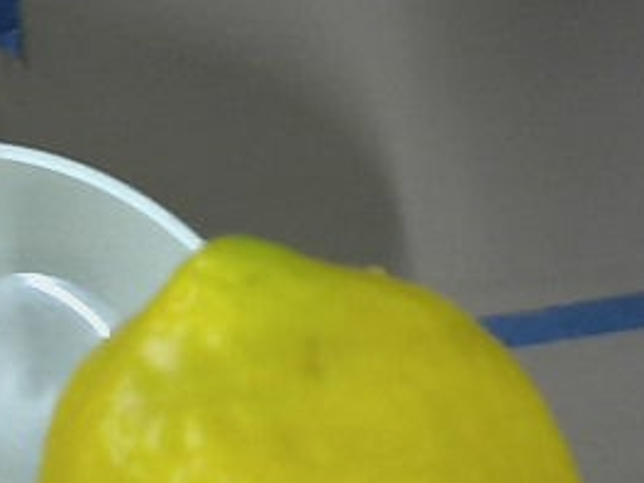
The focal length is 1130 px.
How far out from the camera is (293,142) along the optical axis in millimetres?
308

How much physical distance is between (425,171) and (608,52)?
5.7cm

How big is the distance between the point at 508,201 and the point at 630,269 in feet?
0.12

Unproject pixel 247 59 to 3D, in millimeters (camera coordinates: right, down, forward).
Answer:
(-20, -49, 303)

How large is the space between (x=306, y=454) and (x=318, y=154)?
0.18 metres

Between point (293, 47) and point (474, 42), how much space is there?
4.8 cm

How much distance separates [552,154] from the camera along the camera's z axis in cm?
31.1

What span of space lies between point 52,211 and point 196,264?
0.505 ft

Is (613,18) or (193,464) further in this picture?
(613,18)

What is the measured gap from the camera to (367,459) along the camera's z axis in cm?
13.0

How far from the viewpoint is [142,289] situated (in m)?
0.30

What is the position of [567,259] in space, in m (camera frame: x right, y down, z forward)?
(0.066, 0.005, 0.317)

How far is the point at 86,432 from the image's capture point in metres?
0.14

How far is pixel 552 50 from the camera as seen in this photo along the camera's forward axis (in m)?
0.30

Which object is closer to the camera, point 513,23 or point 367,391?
point 367,391

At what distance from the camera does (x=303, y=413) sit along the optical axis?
5.20 inches

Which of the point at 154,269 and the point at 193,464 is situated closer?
the point at 193,464

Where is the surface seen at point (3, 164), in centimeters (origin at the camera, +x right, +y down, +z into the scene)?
(-7.2, -1.7, 25.3)

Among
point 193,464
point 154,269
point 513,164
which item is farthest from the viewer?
point 513,164

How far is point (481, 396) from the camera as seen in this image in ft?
0.46

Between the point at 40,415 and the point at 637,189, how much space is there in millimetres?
176

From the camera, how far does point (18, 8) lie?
0.30 metres

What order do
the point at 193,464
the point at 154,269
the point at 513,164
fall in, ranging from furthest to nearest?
1. the point at 513,164
2. the point at 154,269
3. the point at 193,464
